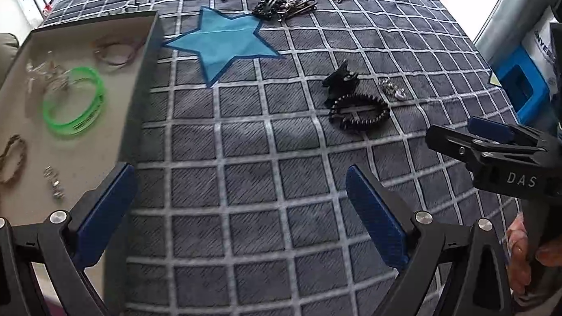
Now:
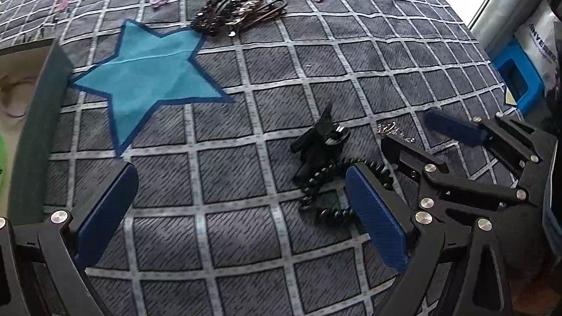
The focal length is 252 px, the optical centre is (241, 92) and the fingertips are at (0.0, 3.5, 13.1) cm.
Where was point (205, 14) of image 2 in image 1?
[261, 6]
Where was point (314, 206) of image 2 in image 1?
[339, 116]
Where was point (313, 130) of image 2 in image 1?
[335, 73]
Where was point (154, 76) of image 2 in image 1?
[230, 42]
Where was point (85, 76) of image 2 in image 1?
[175, 40]
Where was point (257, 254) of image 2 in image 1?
[305, 142]
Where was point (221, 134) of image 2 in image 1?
[278, 76]
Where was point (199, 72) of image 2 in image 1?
[261, 41]
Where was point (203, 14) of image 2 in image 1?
[260, 6]
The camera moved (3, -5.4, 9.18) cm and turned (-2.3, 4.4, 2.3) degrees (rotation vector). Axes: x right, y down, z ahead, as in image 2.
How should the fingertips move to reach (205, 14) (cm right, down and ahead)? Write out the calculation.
In image 1: (261, 6)
Lens distortion: too large to triangulate
Depth ≈ 21.4 cm
Right of the camera ≈ -3.2 cm
Down from the camera ≈ -6.9 cm
From the fingertips = (right, down, depth) - fingertips = (-3.2, -6.9, 21.4) - (0.0, 3.5, 13.1) = (-3.2, -10.4, 8.3) cm
Would closing now pinch that exact spot? no
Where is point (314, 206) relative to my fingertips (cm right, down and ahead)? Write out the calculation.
In image 1: (339, 116)
Lens distortion: too large to triangulate
Depth ≈ 12.9 cm
Right of the camera ≈ 4.2 cm
Down from the camera ≈ 6.5 cm
From the fingertips = (right, down, depth) - fingertips = (4.2, 6.5, 12.9) - (0.0, 3.5, 13.1) = (4.2, 3.0, -0.2) cm
Would closing now pinch that exact spot? no
